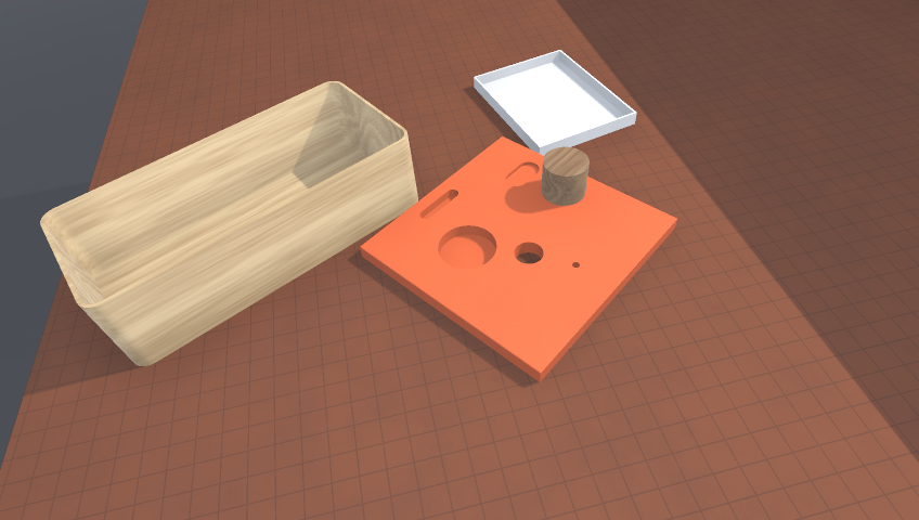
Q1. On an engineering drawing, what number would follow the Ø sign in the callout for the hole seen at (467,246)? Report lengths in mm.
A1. 43 millimetres.

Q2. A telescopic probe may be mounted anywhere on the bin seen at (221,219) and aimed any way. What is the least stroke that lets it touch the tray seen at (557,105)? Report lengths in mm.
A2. 112 millimetres.

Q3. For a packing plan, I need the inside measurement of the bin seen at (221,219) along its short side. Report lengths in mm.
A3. 107 millimetres.

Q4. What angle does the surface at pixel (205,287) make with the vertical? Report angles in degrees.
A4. 0°.

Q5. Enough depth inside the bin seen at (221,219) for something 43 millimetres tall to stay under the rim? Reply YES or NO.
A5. YES.

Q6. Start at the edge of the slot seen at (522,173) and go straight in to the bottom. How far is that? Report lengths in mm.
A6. 3 millimetres.

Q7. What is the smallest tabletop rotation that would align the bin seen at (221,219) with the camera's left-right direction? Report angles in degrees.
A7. 40°.

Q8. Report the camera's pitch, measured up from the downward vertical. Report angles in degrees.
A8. 41°.

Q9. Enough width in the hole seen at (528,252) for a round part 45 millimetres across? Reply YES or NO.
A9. NO.

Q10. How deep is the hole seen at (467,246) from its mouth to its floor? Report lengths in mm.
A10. 10 millimetres.

